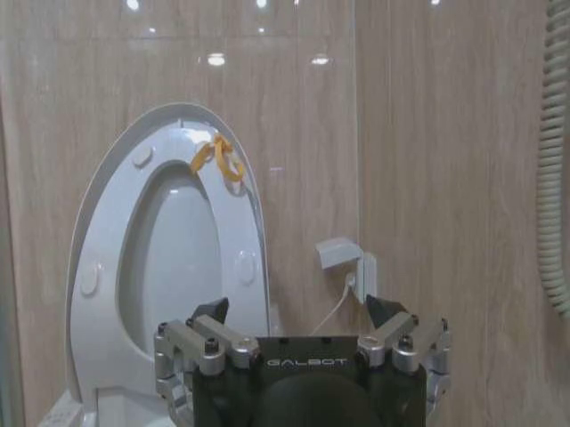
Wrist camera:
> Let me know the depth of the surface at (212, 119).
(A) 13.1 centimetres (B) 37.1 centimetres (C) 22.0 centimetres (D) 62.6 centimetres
(D) 62.6 centimetres
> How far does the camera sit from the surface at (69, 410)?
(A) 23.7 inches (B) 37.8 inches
(A) 23.7 inches
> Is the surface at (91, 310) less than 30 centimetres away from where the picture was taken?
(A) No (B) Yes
(A) No
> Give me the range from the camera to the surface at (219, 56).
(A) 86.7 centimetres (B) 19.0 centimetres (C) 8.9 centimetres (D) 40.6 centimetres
(A) 86.7 centimetres
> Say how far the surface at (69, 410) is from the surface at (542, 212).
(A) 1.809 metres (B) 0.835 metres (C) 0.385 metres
(B) 0.835 metres
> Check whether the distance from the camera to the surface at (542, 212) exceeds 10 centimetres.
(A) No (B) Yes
(B) Yes
